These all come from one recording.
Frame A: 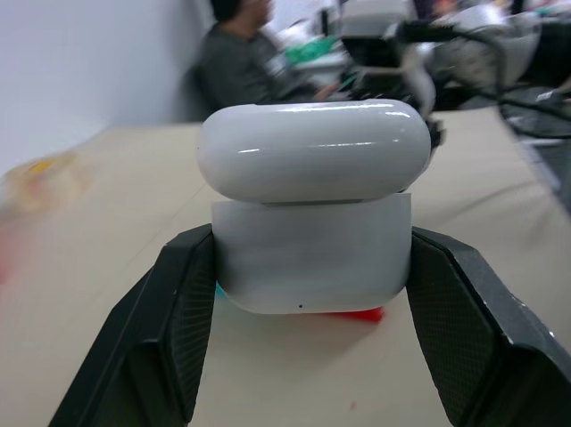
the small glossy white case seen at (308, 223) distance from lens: 8.5 cm.
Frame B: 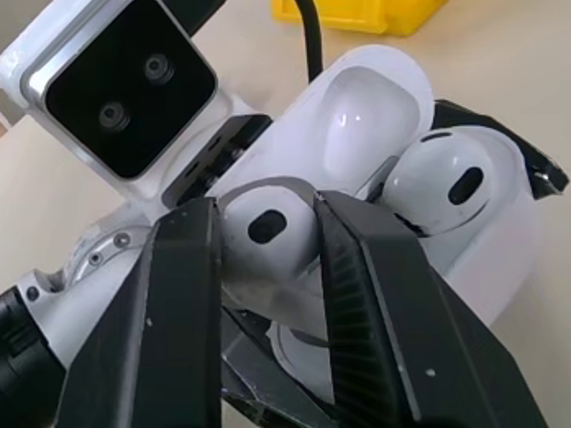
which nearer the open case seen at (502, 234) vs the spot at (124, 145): The open case seen at (502, 234).
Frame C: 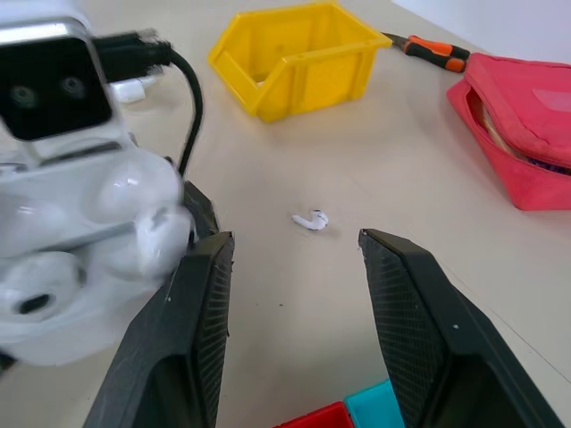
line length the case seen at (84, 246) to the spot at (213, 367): 6.9 cm.
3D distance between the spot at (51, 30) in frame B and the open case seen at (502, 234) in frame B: 12.5 cm.
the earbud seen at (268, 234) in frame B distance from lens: 10.1 cm.
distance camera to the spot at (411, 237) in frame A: 9.2 cm.
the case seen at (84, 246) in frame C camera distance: 11.1 cm.
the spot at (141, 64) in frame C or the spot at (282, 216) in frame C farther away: The spot at (282, 216) in frame C.
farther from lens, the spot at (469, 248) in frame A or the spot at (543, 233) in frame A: The spot at (543, 233) in frame A.
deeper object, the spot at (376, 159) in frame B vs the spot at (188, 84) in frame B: The spot at (188, 84) in frame B.
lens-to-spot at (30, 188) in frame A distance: 51.9 cm.
